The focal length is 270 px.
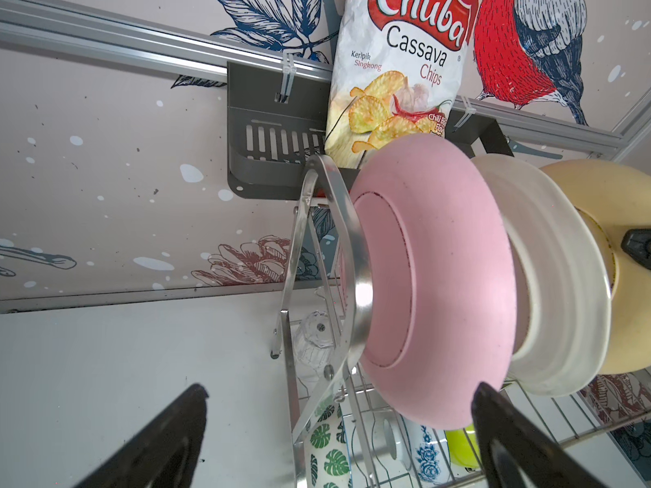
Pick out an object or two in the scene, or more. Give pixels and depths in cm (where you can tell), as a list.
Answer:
- pink plate (433, 275): 14.0 cm
- clear glass (314, 342)

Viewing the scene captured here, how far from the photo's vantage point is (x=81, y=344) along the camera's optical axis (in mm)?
466

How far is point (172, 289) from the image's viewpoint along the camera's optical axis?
1.920ft

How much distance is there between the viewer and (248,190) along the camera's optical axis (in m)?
0.295

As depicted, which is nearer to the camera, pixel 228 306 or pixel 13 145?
pixel 13 145

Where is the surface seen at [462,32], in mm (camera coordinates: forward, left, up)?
(311, -161, 233)

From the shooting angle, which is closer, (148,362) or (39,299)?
(148,362)

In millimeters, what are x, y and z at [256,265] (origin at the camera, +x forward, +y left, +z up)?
(609, 150, -44)

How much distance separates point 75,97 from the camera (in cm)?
33.6

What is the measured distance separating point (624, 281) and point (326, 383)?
0.244 metres

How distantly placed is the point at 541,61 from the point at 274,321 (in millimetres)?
650

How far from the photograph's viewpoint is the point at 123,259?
0.514 metres

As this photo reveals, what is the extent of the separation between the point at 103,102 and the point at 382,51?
0.340 m

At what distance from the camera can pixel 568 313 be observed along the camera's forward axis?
0.168 m

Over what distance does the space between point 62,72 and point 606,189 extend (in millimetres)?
558

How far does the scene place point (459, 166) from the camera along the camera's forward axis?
142 mm

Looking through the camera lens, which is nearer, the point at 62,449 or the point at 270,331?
the point at 62,449

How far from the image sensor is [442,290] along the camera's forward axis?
0.447ft
